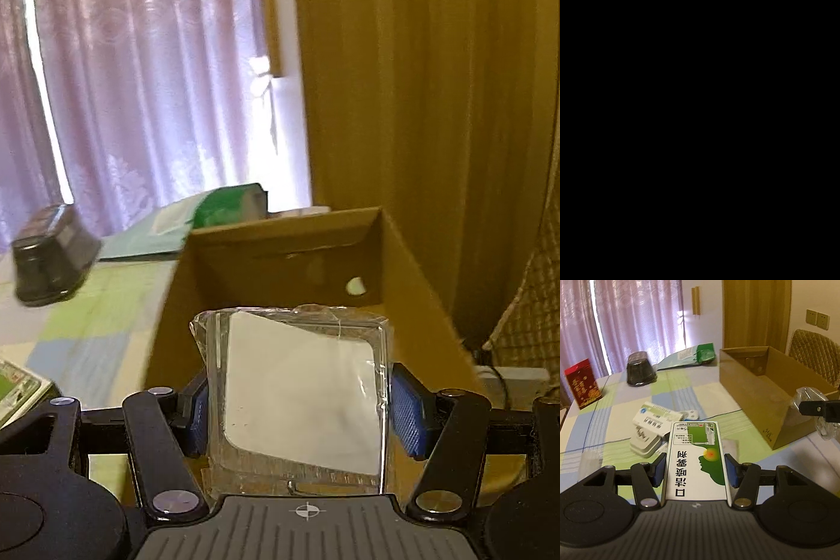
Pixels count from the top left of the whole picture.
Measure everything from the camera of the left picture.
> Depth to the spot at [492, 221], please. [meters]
around 0.832 meters
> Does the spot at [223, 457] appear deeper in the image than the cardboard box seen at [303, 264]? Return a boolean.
false
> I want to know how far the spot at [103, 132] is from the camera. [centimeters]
around 145.2 centimeters
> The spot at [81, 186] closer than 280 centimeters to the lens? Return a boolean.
true
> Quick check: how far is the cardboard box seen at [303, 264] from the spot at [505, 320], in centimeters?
around 57.7 centimeters
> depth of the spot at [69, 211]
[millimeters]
around 676 millimeters
